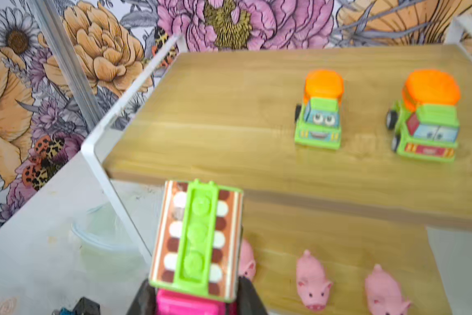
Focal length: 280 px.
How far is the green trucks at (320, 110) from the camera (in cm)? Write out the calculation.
True size ≈ 5.5 cm
Opposite edges: (316, 147), (326, 69)
Size in pixels = √((326 − 316)² + (147 − 69)²) = 79 px
Distance from the camera = focal length × true size / size in pixels = 280 × 5.5 / 79 = 19.5 cm
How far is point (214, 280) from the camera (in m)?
0.078
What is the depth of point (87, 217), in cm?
62.3
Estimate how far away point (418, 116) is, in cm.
16.4
